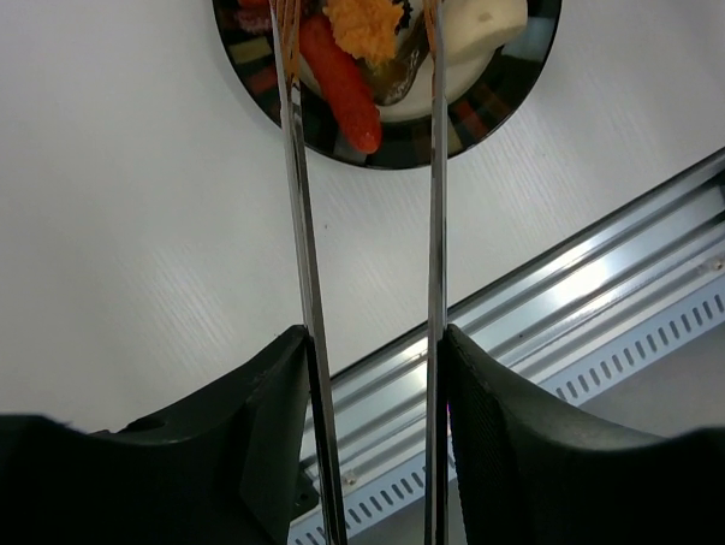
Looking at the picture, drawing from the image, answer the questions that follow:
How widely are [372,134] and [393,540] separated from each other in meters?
0.361

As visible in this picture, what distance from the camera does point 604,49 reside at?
1.104ft

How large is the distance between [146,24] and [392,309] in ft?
0.868

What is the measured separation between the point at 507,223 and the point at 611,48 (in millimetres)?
145

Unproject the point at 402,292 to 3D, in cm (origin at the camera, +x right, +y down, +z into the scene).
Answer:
(3.1, 1.6, 37.0)

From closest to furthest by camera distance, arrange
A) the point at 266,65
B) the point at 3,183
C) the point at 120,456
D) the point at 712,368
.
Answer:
the point at 120,456 → the point at 266,65 → the point at 3,183 → the point at 712,368

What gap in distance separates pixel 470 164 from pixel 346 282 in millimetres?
129

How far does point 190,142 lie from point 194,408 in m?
0.290

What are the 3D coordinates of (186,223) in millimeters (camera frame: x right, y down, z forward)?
(-129, -36, 347)

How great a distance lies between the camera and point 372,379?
1.261 ft

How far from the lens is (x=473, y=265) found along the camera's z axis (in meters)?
0.368

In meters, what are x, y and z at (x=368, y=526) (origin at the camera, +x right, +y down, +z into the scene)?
(0.005, 0.225, 0.413)

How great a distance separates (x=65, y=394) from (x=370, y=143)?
1.013 ft

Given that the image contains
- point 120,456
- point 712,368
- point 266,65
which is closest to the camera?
point 120,456

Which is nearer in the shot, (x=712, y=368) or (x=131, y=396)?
(x=131, y=396)

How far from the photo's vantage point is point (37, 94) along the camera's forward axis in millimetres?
320

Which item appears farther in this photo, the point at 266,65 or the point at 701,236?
the point at 701,236

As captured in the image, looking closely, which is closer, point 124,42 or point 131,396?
point 124,42

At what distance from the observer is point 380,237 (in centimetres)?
35.8

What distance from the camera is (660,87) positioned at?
1.133ft

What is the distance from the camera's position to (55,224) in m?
0.341

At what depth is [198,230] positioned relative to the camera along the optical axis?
0.348 m

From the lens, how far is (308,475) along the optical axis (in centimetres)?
39.8
